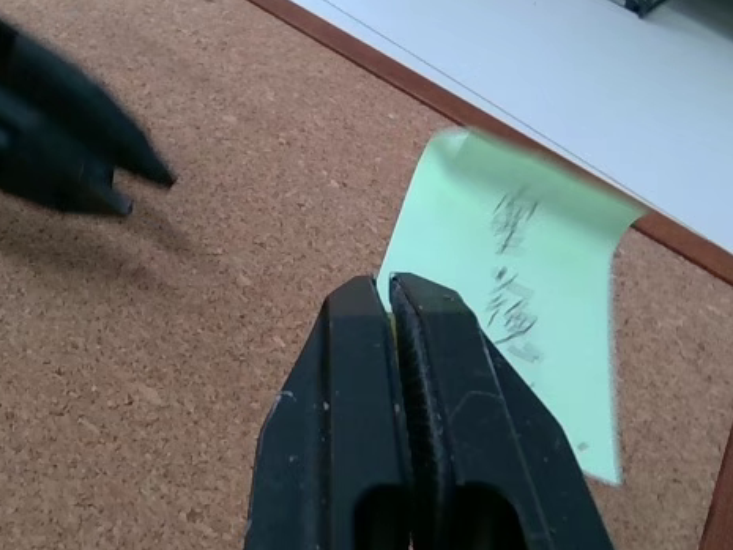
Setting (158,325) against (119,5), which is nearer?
(158,325)

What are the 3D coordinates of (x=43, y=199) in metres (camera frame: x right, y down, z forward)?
(-0.091, -0.021, 0.165)

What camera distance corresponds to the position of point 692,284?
255 mm

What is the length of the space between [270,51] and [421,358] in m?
0.252

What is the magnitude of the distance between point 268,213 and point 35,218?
7.9 cm

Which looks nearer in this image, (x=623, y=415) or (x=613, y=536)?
(x=613, y=536)

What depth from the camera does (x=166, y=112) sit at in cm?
24.3

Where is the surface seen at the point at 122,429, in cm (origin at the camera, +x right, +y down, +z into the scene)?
(-6.4, 4.1, 15.9)

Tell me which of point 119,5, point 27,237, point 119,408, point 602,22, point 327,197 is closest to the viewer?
point 119,408

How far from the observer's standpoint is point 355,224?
228mm

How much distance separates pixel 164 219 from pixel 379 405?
0.162m

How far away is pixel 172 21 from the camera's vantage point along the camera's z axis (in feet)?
0.940

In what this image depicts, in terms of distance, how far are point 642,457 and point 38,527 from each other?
17.0 cm

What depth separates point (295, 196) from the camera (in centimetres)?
23.1

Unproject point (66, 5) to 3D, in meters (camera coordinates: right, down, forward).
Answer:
(-0.143, -0.129, 0.275)

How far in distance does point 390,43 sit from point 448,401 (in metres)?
0.325

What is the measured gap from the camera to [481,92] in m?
0.343

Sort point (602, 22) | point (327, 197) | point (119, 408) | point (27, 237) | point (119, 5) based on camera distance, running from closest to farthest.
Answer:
point (119, 408) → point (27, 237) → point (327, 197) → point (119, 5) → point (602, 22)

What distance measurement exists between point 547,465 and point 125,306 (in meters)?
0.150

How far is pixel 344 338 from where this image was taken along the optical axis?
0.075 m

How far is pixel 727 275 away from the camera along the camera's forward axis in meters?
0.262

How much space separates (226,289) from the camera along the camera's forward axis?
0.642 ft

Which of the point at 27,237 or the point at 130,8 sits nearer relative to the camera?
the point at 27,237
